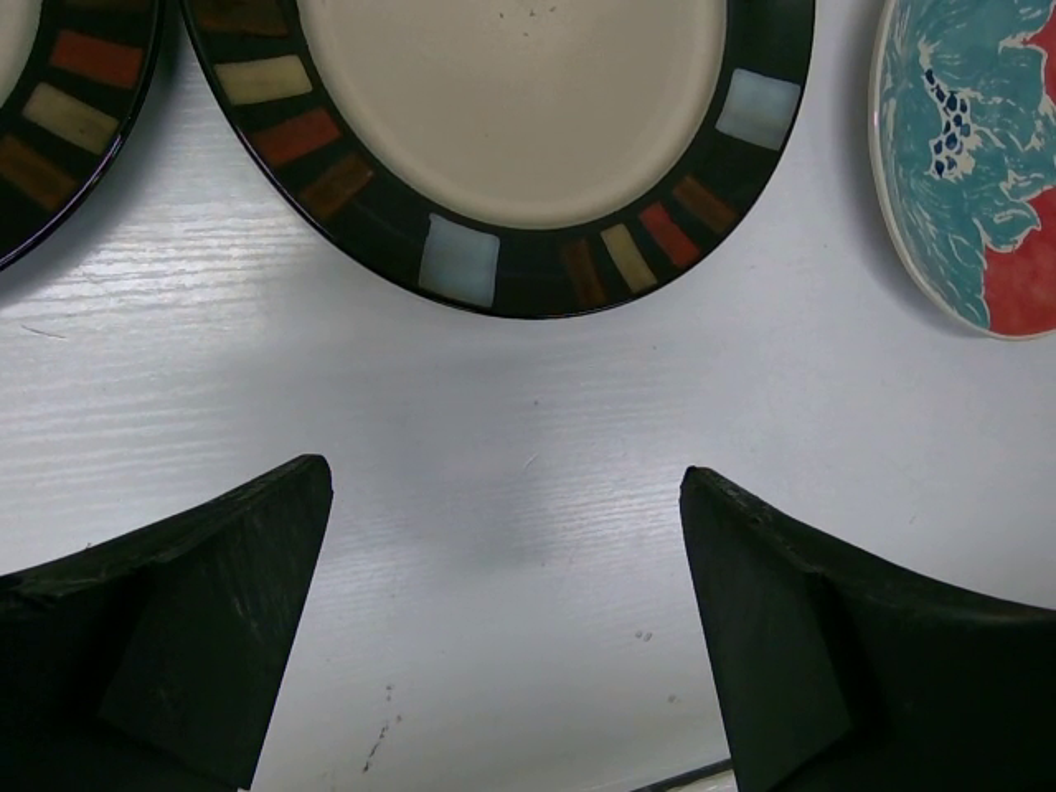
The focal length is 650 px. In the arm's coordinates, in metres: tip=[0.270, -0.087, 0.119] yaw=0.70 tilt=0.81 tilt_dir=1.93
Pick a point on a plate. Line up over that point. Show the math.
Plate: at (518, 157)
Where the gripper would land: (421, 409)
Error right in the image ≈ 0.034 m
Error up in the image ≈ 0.093 m
Image right, in the arm's axes = (cos(yaw), sin(yaw)) = (cos(0.70), sin(0.70)) = (0.765, 0.644)
Image up, in the arm's axes = (-sin(yaw), cos(yaw)) = (-0.644, 0.765)
Move = error right × image right + error up × image up = 0.034 × (0.765, 0.644) + 0.093 × (-0.644, 0.765) = (-0.034, 0.093) m
Goal = tip + move = (0.270, -0.087) + (-0.034, 0.093) = (0.236, 0.006) m
Distance to move = √((-0.034)² + 0.093²) = 0.099 m
Lined up before moving (within 0.02 m)? 0.099 ≥ 0.02, so no
